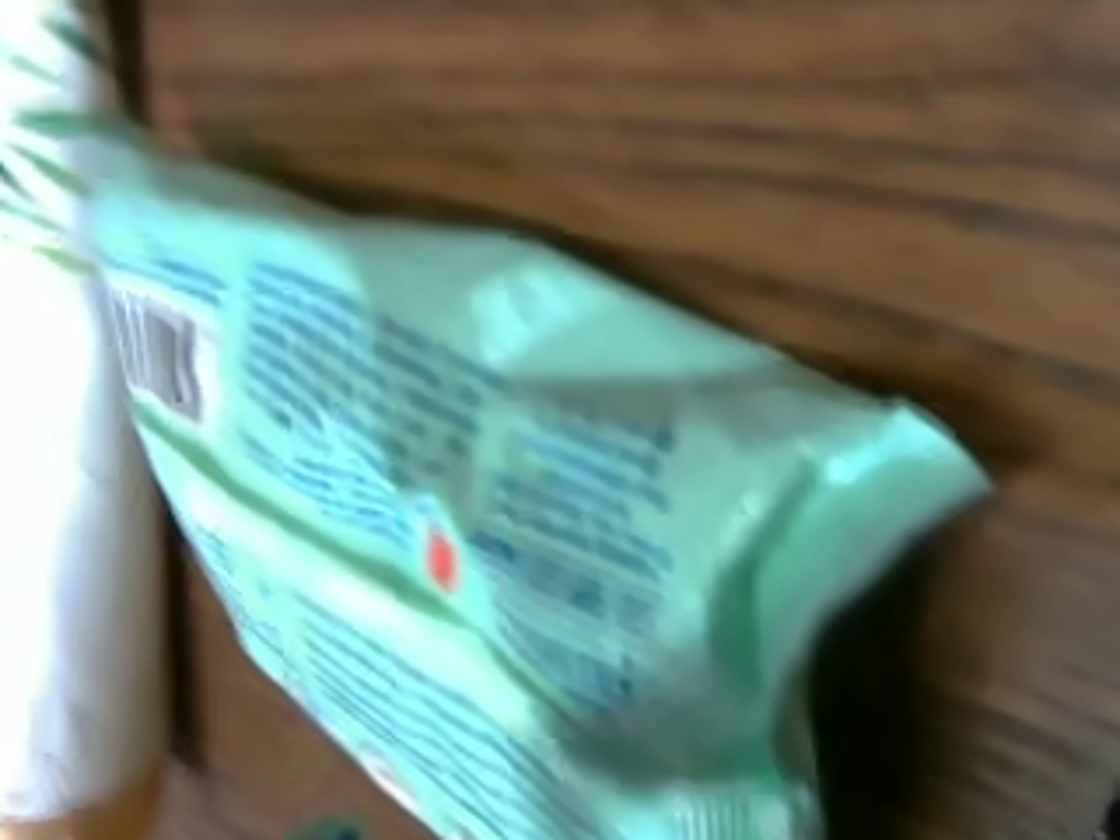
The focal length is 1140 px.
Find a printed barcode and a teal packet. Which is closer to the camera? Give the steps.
Printed barcode: at (159, 337), depth ~ 13.7 cm
Teal packet: at (540, 509), depth ~ 9.6 cm
Compare the depths: 9.6 < 13.7
Closer to the camera: teal packet
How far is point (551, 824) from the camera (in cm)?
10.7
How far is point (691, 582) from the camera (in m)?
0.086
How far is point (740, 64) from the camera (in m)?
0.093
